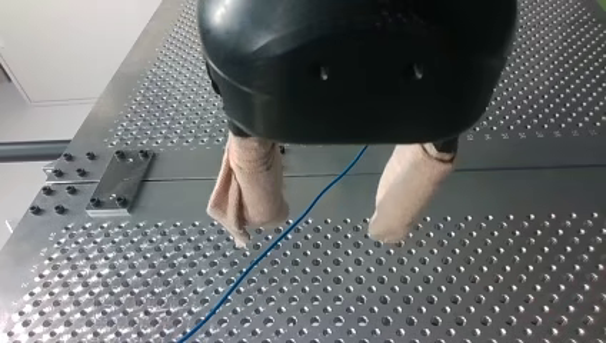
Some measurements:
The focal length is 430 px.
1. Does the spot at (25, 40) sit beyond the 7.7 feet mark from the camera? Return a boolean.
false
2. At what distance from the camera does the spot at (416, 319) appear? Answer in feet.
1.2
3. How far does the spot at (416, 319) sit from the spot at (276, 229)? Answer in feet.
0.5
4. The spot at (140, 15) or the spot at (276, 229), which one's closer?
spot at (276, 229)
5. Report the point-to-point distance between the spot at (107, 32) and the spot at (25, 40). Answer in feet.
1.2
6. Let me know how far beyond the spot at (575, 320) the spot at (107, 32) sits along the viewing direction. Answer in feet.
4.3
